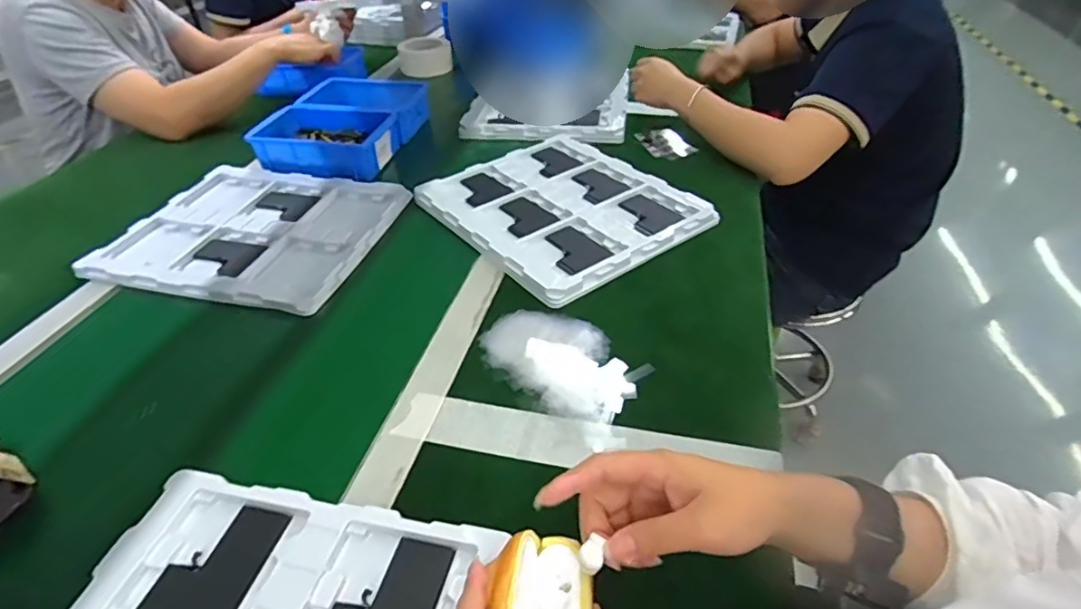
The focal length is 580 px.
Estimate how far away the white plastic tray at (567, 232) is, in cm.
78.9
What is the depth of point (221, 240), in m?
0.76
